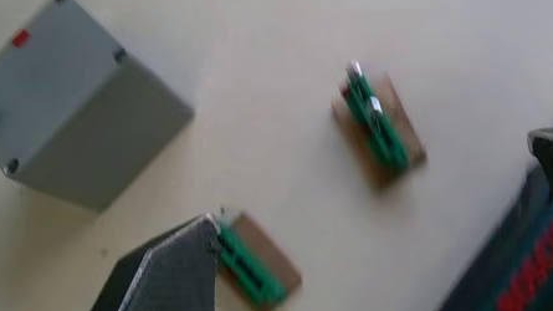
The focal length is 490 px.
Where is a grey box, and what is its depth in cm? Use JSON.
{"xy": [70, 112], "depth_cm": 20.2}
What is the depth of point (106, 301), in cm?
7.2
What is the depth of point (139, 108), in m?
0.222
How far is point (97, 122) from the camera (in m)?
0.211
